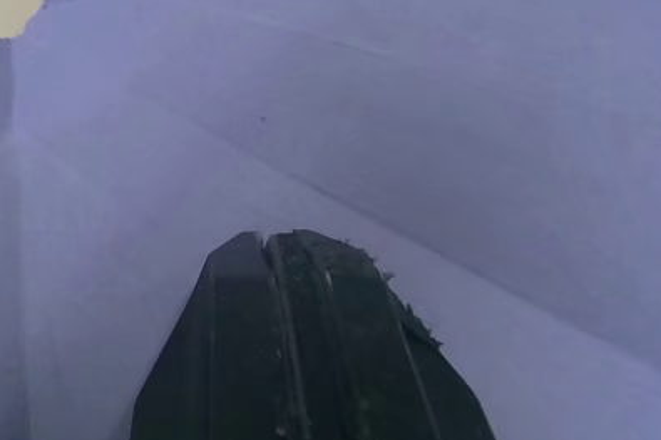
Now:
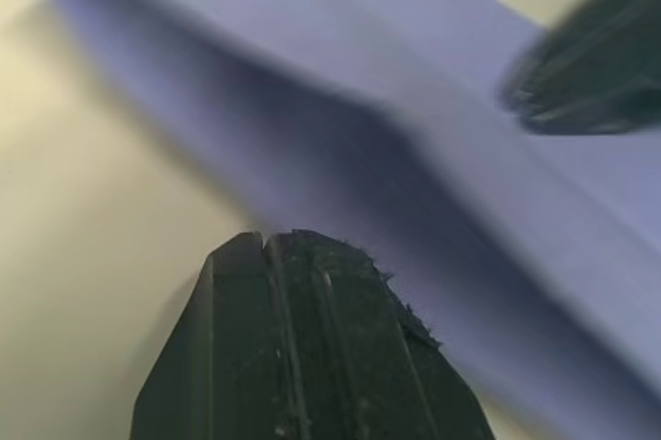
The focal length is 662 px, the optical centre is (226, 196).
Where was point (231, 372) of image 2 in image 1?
on the gripper
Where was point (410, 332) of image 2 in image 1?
on the gripper
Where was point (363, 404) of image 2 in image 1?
on the gripper
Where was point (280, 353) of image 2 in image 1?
on the gripper
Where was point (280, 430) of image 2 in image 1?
on the gripper
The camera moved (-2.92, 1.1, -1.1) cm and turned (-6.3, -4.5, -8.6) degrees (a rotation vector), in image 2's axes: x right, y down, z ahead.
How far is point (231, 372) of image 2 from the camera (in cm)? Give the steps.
Same point in image 1: it moves with the camera, so can't triangulate
Estimated depth ≈ 6.0 cm
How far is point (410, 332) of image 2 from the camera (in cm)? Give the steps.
Same point in image 1: it moves with the camera, so can't triangulate
Estimated depth ≈ 6.7 cm
